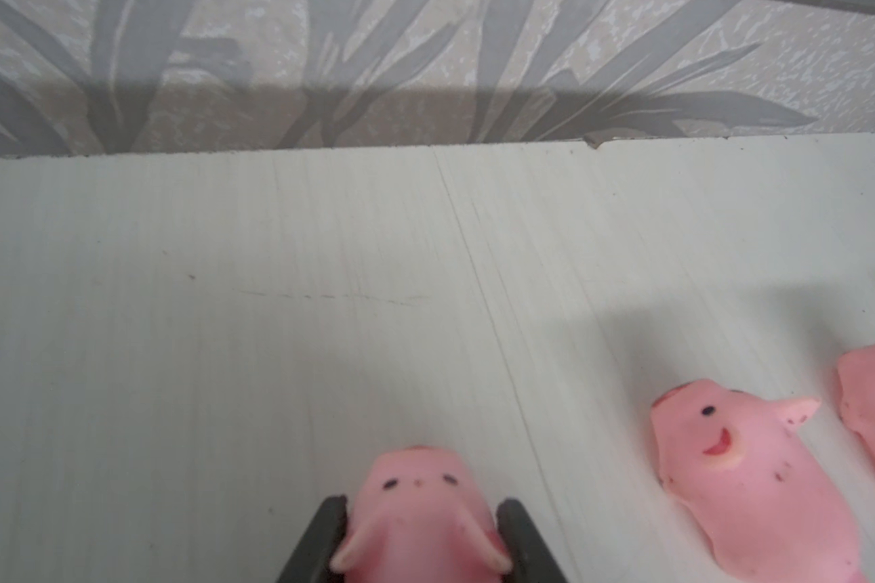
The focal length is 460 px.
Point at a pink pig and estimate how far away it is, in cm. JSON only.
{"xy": [419, 474], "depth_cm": 8.8}
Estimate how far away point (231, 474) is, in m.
0.101
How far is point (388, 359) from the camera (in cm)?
12.3
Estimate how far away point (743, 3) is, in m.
0.341
